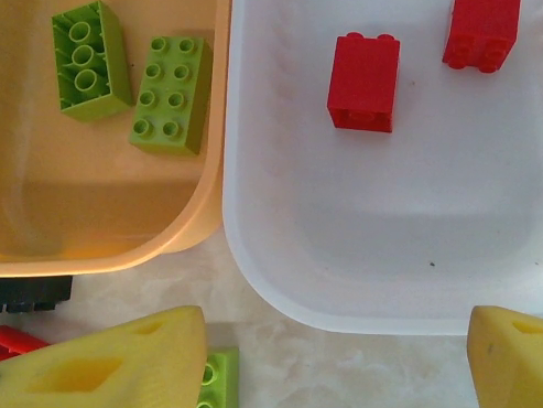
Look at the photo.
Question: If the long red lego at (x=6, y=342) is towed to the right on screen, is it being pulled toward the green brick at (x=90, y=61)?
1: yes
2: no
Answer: 1

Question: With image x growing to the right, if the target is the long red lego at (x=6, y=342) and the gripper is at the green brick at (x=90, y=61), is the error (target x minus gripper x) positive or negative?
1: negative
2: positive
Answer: 1

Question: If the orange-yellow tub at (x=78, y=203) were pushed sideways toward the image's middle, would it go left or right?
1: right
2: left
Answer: 1

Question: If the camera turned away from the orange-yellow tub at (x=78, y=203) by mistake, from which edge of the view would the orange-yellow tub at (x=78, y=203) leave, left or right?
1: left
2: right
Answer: 1

